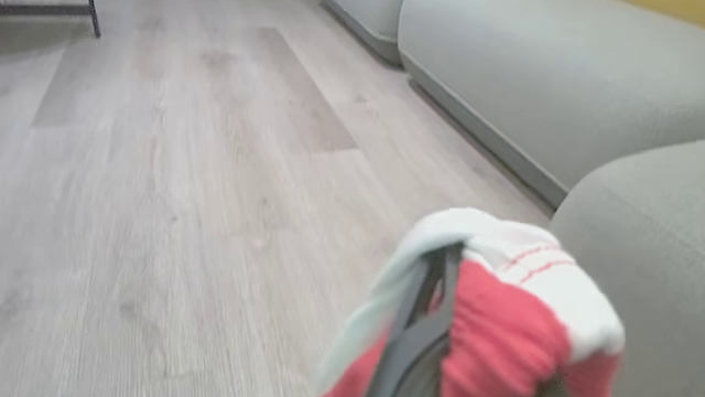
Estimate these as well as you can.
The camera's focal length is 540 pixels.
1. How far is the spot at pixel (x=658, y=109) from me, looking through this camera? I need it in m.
0.761
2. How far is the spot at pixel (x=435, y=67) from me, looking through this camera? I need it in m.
1.453
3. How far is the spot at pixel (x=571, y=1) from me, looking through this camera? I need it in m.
1.244
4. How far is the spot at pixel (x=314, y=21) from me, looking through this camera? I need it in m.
2.357
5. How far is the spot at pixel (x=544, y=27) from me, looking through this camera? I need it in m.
1.067
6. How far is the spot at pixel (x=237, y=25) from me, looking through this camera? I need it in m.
2.262
